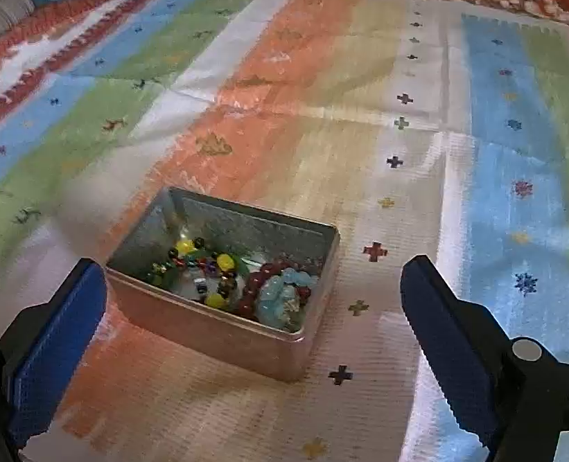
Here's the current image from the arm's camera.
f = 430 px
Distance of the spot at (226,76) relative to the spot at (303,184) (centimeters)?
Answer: 21.8
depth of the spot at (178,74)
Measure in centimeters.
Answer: 53.2
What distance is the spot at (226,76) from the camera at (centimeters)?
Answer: 52.6
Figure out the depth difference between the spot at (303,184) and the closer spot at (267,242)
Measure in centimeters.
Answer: 8.4
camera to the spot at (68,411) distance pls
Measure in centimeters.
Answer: 24.6
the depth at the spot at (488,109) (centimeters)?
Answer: 46.1
